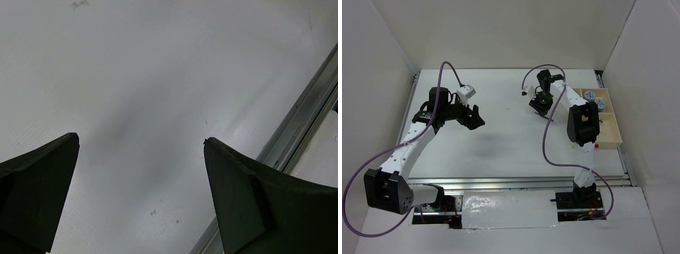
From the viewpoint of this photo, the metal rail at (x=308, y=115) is 17.3 in away.
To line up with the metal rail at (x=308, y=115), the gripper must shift right.
